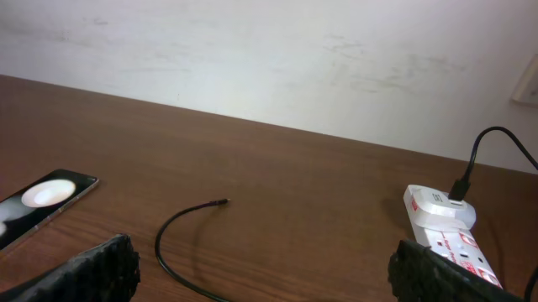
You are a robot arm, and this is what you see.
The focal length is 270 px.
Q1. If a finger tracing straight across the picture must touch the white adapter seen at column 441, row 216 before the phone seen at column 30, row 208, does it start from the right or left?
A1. Right.

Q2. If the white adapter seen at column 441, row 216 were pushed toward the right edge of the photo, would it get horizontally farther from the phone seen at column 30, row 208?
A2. Yes.

